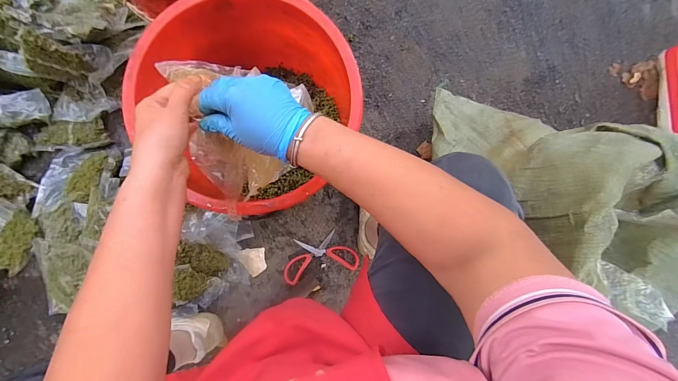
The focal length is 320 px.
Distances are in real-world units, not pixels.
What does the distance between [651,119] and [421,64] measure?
0.613 meters

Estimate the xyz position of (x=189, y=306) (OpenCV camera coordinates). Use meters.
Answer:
(-0.347, 0.270, 0.741)

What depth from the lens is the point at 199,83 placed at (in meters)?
0.335

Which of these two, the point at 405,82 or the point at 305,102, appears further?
the point at 405,82

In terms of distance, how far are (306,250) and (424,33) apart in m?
0.638

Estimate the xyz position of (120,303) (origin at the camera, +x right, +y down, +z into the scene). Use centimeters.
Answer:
(-18.4, 9.6, 26.9)

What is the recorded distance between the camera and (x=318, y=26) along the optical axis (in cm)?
50.0

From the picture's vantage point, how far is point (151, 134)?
0.305 metres

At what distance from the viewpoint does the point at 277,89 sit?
32.7 cm

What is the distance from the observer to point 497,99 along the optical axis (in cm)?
83.4

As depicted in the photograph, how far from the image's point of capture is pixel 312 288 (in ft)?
2.579

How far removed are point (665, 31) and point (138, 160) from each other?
4.017ft

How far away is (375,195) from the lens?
30.7 cm

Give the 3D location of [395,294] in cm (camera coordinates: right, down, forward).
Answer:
(6.9, 12.7, 39.1)

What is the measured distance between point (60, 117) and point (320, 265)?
2.333ft

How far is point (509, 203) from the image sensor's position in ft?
1.173

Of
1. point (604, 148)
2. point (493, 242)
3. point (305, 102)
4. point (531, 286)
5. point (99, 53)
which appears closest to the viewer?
point (531, 286)

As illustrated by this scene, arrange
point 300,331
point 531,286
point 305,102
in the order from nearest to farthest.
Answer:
point 531,286 → point 305,102 → point 300,331

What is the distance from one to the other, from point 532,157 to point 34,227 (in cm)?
106.6

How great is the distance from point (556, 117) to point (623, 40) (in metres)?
0.267

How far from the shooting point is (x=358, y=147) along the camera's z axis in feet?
1.015

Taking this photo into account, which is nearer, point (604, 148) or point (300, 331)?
point (300, 331)

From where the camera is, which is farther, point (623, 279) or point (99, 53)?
point (99, 53)
